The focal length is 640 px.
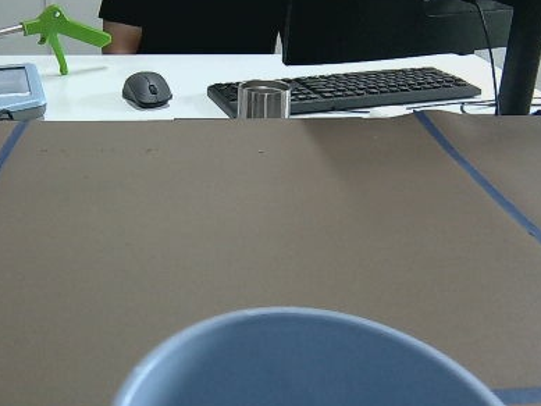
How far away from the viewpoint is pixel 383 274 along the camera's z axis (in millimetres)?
402

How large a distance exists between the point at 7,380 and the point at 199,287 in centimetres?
12.0

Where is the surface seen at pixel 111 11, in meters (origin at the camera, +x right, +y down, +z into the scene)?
(-0.357, -0.431, 1.431)

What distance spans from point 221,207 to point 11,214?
150 mm

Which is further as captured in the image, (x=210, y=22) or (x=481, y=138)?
(x=210, y=22)

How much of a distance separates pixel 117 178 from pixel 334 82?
2.070 feet

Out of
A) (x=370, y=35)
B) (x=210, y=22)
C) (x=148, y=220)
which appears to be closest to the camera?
(x=148, y=220)

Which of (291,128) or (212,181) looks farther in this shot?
(291,128)

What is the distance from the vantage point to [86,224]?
1.454 ft

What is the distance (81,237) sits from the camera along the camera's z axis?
1.401ft

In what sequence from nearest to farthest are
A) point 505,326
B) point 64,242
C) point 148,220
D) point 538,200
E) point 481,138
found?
point 505,326
point 64,242
point 148,220
point 538,200
point 481,138

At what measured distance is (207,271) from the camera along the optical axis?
0.40 m

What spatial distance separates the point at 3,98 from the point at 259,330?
850 mm

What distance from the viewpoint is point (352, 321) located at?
17.3 centimetres

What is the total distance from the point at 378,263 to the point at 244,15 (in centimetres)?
115.1

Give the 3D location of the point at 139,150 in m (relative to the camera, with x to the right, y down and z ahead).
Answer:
(-0.116, -0.046, 0.567)

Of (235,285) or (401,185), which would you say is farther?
(401,185)

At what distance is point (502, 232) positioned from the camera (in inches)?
18.00

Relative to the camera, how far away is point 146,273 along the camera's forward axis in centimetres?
39.1

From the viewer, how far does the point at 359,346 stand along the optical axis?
17.3cm

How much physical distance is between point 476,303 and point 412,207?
4.84 inches

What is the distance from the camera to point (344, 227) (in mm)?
456

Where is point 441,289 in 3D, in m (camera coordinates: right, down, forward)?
(0.102, 0.052, 0.390)
